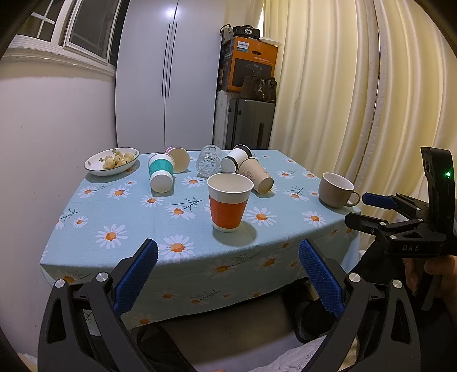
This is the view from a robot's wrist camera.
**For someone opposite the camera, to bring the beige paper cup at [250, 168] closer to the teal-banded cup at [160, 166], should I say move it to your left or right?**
right

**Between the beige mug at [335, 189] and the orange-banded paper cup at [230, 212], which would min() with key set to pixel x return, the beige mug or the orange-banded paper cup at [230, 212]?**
the orange-banded paper cup

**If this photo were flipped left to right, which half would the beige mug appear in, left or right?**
left

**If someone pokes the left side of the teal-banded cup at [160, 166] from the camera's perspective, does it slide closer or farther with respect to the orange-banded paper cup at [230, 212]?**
closer

